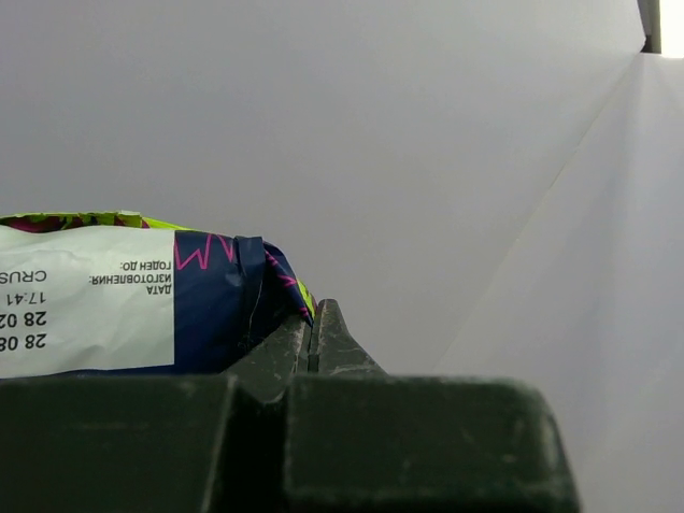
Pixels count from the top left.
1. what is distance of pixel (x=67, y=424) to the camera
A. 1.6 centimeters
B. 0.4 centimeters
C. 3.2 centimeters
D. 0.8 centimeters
C.
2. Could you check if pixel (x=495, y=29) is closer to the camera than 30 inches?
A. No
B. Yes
B.
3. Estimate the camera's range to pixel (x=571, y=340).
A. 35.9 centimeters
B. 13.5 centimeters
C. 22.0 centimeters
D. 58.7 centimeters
D.
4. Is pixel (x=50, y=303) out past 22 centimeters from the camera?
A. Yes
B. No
B.
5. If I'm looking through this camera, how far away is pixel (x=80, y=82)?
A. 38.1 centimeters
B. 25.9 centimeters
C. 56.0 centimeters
B.
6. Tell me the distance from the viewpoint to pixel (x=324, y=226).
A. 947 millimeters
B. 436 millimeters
B.
